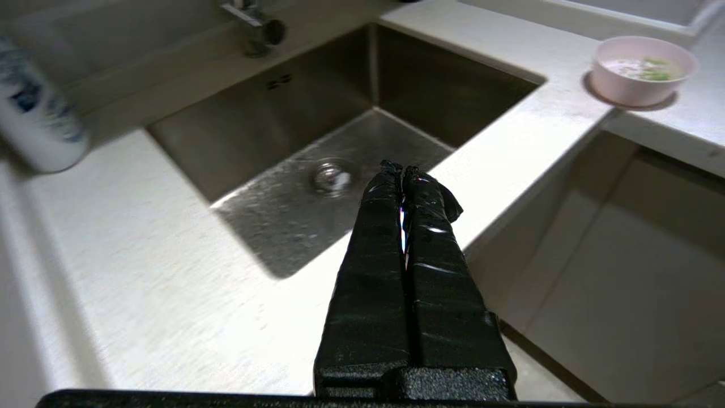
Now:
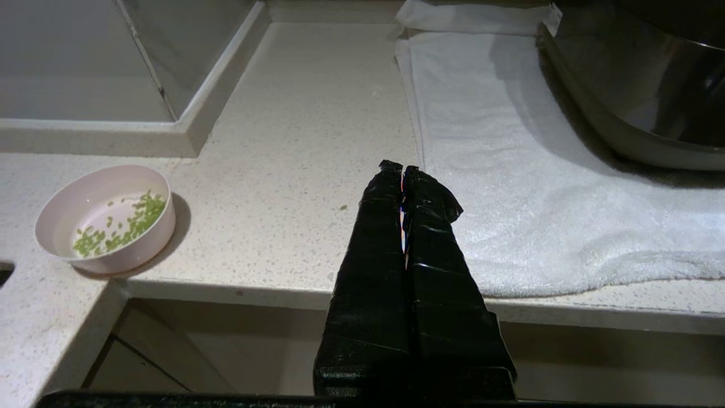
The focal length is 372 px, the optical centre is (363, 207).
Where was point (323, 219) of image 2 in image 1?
hidden
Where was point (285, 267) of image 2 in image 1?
hidden
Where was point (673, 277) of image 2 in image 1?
out of view
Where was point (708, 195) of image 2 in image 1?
out of view
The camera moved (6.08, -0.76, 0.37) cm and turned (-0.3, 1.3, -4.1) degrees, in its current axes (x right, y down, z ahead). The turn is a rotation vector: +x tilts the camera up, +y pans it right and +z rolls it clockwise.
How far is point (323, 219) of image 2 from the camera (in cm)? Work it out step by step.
Same point in image 1: hidden, so can't triangulate
Depth ~ 39.4 cm
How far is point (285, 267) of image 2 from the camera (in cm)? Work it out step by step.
Same point in image 1: hidden, so can't triangulate
Depth ~ 35.8 cm
